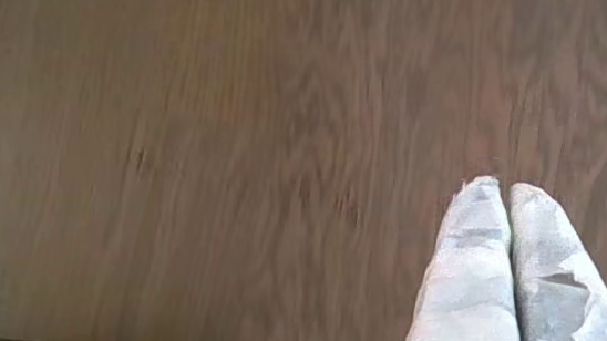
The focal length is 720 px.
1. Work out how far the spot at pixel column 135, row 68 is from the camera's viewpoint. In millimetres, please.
About 724 millimetres.
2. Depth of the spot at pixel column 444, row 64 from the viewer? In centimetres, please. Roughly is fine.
Close to 68 centimetres.
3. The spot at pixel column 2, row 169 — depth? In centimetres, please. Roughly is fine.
Close to 73 centimetres.
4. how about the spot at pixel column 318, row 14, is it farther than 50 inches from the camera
No.
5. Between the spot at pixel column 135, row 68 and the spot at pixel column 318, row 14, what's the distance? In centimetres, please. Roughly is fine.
Just about 18 centimetres.
